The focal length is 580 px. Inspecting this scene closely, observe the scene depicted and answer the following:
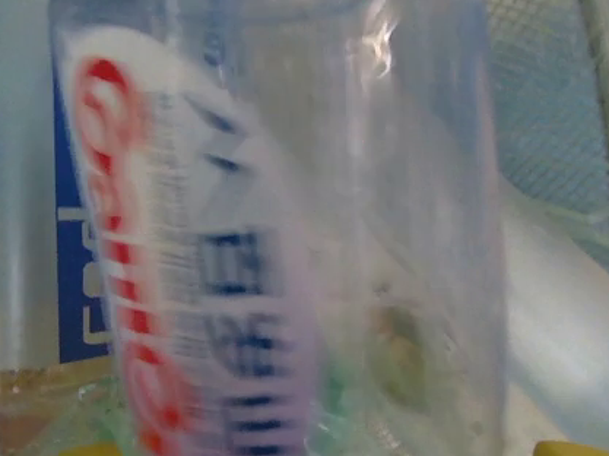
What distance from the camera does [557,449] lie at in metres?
0.081

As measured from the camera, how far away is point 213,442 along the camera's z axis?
0.062 metres

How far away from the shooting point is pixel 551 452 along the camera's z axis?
0.269 feet

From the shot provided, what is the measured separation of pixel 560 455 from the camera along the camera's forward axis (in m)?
0.080
